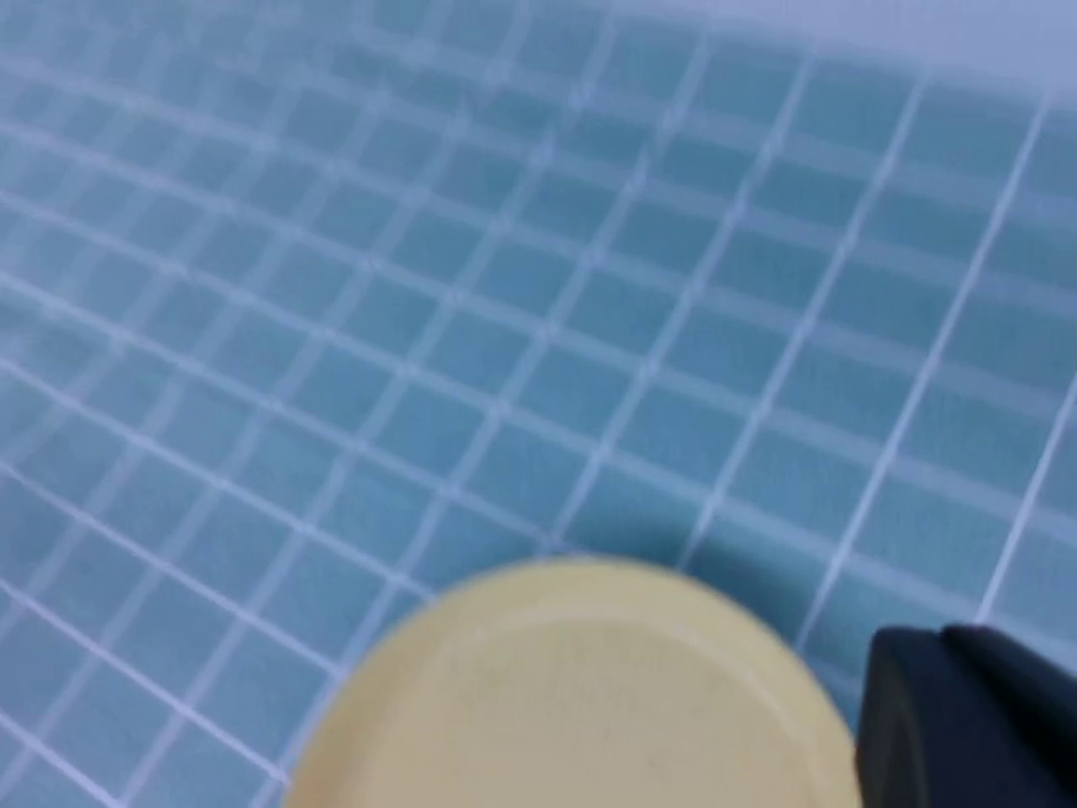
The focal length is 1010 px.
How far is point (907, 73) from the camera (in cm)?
41.4
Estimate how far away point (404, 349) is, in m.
0.416
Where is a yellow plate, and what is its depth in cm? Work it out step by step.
Position in the image: (566, 682)
Edge pixels: (347, 685), (815, 685)
Size in pixels = 815 - 347 = 468 px
True size ≈ 15.3 cm
Depth = focal length * true size / size in pixels = 1010 * 15.3 / 468 = 33.0 cm
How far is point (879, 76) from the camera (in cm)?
41.6
